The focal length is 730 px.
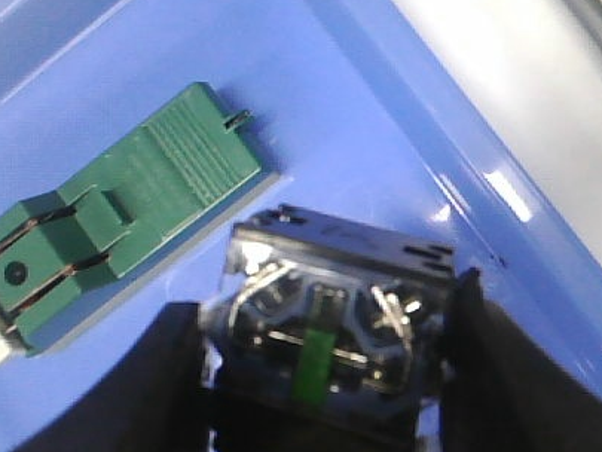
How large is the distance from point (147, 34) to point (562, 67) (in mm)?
167

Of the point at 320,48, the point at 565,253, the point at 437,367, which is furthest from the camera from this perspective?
the point at 320,48

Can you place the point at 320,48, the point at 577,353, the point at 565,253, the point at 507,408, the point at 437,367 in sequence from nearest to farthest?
the point at 507,408
the point at 437,367
the point at 565,253
the point at 577,353
the point at 320,48

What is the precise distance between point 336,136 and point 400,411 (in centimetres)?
19.1

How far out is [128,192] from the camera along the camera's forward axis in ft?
0.886

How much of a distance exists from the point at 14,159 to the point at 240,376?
237 mm

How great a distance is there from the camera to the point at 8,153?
1.030 feet

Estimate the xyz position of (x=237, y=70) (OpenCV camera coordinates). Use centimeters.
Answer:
(-2.6, -6.3, 29.4)

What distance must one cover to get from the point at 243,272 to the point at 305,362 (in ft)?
0.053

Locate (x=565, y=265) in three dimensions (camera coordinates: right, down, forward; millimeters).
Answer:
(89, 13, 243)

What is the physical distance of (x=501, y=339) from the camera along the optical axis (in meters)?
0.099

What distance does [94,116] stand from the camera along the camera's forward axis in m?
0.306

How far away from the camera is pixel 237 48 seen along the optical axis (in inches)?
11.60

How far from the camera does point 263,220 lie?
11.9 cm

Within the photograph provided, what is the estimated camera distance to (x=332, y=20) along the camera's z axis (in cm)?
27.7

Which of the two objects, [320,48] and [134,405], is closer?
[134,405]

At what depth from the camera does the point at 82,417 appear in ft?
0.276

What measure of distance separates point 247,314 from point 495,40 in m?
0.207

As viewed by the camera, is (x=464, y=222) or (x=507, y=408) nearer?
(x=507, y=408)

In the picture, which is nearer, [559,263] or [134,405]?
[134,405]

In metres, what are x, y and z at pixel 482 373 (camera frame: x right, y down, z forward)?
(0.024, 0.019, 0.096)

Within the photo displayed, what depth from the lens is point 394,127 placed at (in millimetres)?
283

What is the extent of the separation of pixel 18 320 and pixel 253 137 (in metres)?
0.108
